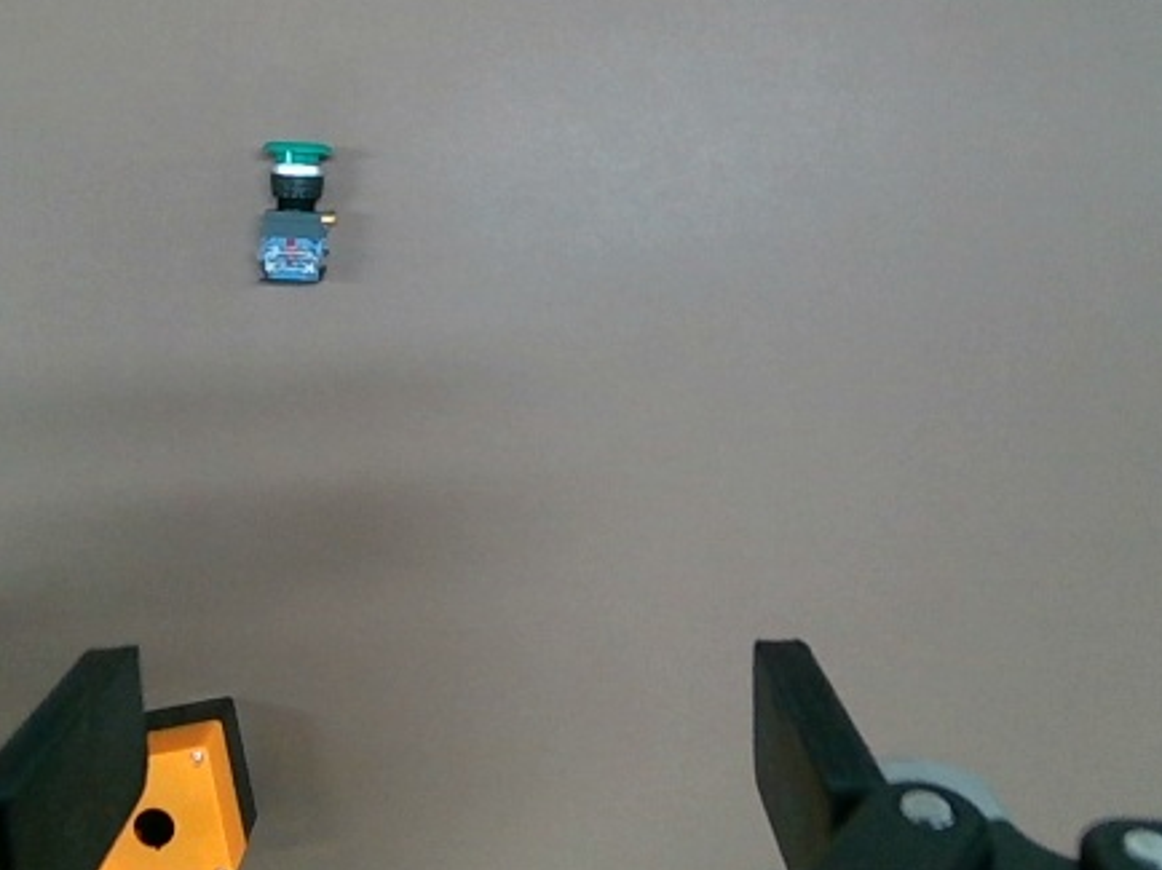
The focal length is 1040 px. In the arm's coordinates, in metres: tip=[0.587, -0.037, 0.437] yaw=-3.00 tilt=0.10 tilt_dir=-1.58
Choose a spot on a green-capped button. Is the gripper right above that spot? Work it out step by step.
Green-capped button: pixel (293, 204)
Going straight down, the gripper lands at: (481, 371)
Gap right in the picture ~ -0.103 m
Gap up in the picture ~ 0.098 m
Picture right, in the arm's axes = (cos(yaw), sin(yaw)) = (cos(-3.00), sin(-3.00)) = (-0.990, -0.141)
Picture up, in the arm's axes = (-sin(yaw), cos(yaw)) = (0.141, -0.990)
Move = gap right * picture right + gap up * picture up = -0.103 * (-0.990, -0.141) + 0.098 * (0.141, -0.990) = (0.116, -0.082) m
New position = tip + move = (0.587, -0.037) + (0.116, -0.082) = (0.703, -0.119) m
Distance to move = sqrt(0.116**2 + (-0.082)**2) = 0.142 m
Lined up (within 0.02 m)? 0.142 >= 0.02, so no
